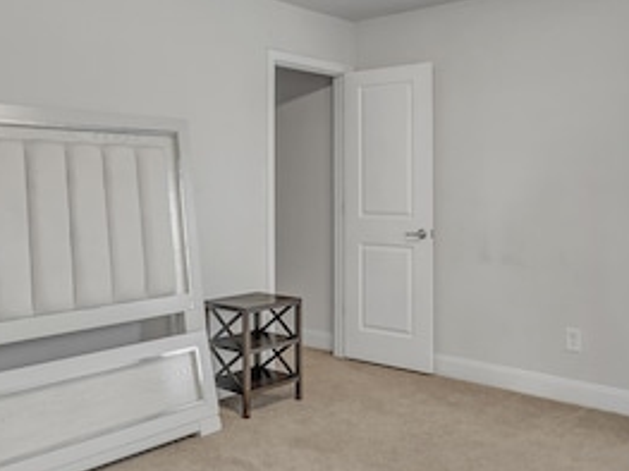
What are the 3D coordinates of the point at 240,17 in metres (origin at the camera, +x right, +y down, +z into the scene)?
(-0.45, -1.35, 4.36)

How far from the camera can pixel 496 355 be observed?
4497 millimetres

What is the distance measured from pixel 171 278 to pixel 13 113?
3.65 feet

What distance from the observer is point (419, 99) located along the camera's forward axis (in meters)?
4.72

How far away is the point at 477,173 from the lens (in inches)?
178

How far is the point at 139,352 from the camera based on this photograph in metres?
3.51

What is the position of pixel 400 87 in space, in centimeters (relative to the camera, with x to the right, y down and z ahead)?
(60, -102, 480)

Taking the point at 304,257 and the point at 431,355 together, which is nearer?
the point at 431,355

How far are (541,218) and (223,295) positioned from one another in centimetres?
199

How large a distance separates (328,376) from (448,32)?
2423 millimetres

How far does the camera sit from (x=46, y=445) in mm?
3099

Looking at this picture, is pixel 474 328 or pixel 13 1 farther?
pixel 474 328

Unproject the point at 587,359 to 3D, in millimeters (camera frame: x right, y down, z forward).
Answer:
(1586, 715, 4078)

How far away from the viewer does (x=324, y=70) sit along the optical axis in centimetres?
497

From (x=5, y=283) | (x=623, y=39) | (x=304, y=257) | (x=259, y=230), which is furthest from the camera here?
(x=304, y=257)

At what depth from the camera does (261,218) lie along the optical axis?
4.57 meters

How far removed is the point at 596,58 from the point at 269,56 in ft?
6.56

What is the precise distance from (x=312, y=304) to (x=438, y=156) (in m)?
1.65

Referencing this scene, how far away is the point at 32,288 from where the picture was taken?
3220mm

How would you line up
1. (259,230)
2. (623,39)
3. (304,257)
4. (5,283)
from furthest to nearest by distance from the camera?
1. (304,257)
2. (259,230)
3. (623,39)
4. (5,283)

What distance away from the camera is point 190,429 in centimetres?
361

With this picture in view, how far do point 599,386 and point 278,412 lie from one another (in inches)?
72.0

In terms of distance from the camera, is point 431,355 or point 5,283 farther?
point 431,355
